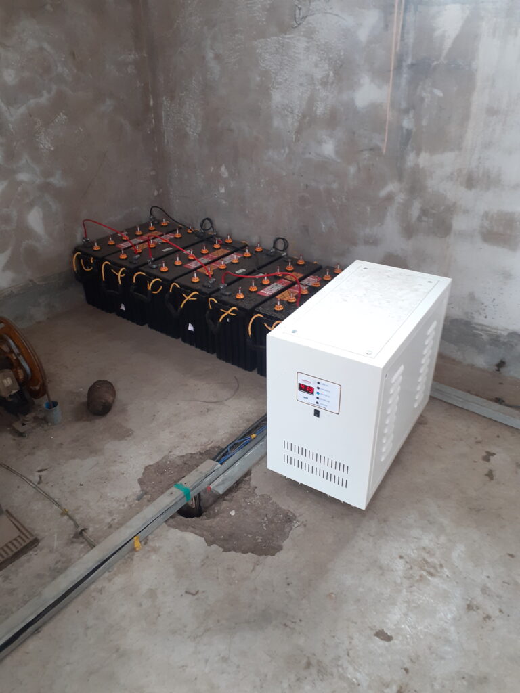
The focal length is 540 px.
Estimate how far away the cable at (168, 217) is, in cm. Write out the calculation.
Edges: (149, 210), (192, 231)
Actual size ≈ 22.7 cm
Apparent size = √((192 − 149)² + (231 − 210)²) = 48 px
Distance from the camera = focal length × actual size / apparent size = 540 × 22.7 / 48 = 255.4 cm
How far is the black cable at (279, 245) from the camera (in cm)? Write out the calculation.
Edges: (283, 236), (277, 255)
Actual size ≈ 8.1 cm
Apparent size = √((283 − 277)² + (255 − 236)²) = 20 px
Distance from the camera = focal length × actual size / apparent size = 540 × 8.1 / 20 = 218.7 cm
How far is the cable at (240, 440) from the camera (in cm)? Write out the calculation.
Edges: (215, 461), (266, 419)
Actual size ≈ 20.2 cm
Apparent size = √((266 − 215)² + (461 − 419)²) = 66 px
Distance from the camera = focal length × actual size / apparent size = 540 × 20.2 / 66 = 165.3 cm
